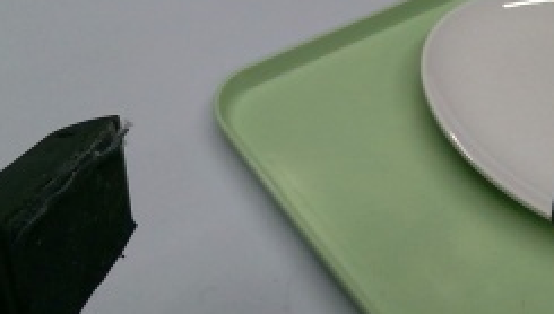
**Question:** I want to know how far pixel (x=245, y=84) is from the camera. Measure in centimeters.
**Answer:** The depth is 28.0 cm.

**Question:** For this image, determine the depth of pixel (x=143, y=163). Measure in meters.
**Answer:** Estimated at 0.255 m.

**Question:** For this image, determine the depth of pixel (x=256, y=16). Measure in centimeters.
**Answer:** Its depth is about 33.3 cm.

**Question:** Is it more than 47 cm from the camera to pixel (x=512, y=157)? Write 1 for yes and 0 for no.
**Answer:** 0

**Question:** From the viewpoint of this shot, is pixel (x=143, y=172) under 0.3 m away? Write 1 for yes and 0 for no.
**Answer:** 1

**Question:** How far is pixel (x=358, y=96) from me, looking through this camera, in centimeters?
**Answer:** I'd say 27.8 cm.

